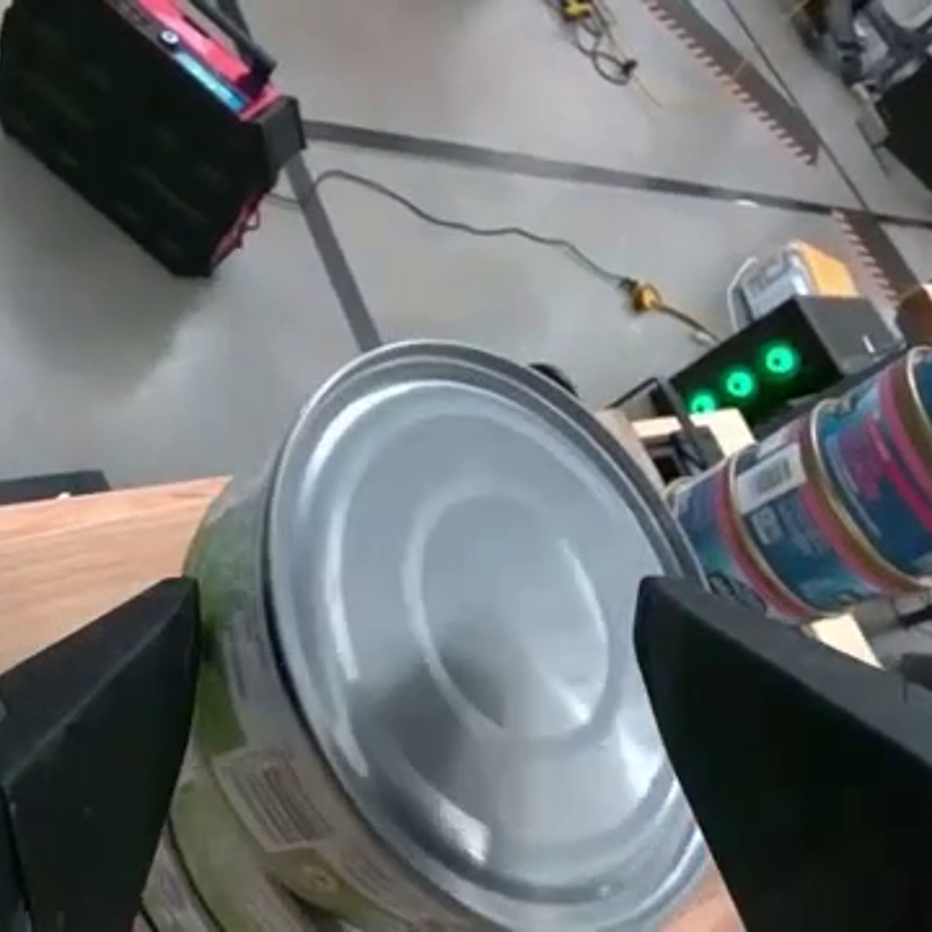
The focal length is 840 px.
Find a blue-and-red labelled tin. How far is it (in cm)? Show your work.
Position in the image: (821, 557)
Edges: (769, 441), (859, 602)
Apparent size = √((859 - 769)² + (602 - 441)²) = 184 px
Physical size ≈ 7.5 cm
Distance = focal length · physical size / apparent size = 840 · 7.5 / 184 = 34.2 cm
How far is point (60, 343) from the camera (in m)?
1.513
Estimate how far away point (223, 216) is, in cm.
157.0
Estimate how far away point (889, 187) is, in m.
4.499
